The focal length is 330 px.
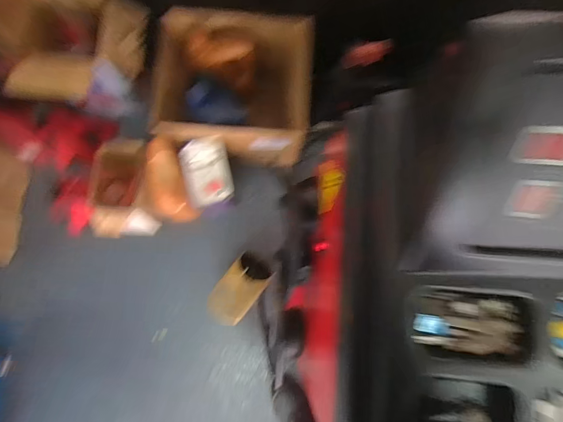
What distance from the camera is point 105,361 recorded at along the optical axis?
113.9 centimetres

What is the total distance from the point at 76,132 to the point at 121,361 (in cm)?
79.0

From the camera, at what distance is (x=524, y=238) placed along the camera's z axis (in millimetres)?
345

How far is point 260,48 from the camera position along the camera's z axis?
0.97 meters

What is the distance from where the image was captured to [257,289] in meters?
0.93

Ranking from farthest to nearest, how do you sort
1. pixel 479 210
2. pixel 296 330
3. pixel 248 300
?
pixel 248 300
pixel 296 330
pixel 479 210

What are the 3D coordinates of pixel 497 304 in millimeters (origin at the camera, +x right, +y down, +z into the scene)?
(250, 108, 379)

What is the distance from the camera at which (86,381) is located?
1106 mm

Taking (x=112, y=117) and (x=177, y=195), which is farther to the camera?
(x=112, y=117)

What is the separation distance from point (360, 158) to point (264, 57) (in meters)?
0.71

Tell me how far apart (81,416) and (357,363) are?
3.571 feet

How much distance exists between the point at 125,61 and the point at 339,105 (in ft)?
2.07

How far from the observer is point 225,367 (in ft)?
3.60

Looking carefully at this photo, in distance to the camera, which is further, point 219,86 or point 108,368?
point 108,368

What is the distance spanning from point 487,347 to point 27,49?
1099mm

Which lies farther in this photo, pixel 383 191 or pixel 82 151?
pixel 82 151

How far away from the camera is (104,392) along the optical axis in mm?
1097

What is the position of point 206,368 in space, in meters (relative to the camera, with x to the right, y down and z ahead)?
(-0.256, 0.536, 1.118)

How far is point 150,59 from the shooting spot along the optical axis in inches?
37.36

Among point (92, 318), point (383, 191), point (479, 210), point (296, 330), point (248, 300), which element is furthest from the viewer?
point (92, 318)

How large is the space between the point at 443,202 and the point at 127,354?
1.20m

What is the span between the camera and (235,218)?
1228 mm

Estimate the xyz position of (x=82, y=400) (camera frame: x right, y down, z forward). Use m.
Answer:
(-0.653, 0.624, 1.079)
